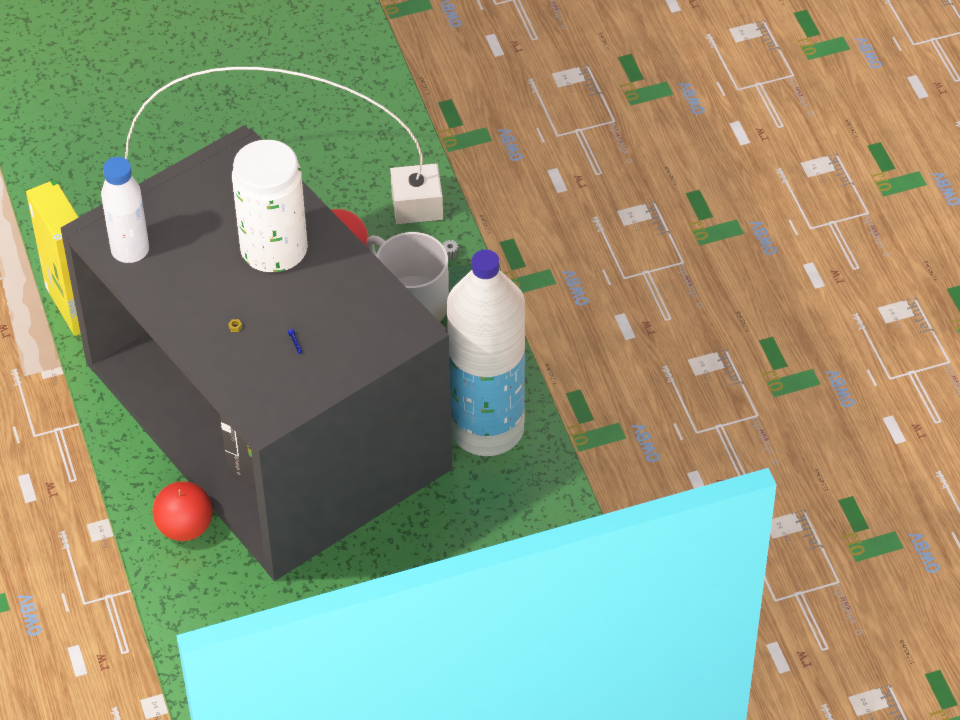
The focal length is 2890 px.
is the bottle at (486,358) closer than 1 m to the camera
No.

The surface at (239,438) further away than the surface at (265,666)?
Yes.

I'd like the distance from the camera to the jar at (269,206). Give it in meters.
3.15 m.

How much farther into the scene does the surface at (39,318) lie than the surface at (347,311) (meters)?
1.25 m.

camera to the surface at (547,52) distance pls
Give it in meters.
4.97 m.

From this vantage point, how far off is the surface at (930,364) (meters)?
4.56 m.

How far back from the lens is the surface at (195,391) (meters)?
3.45 m.

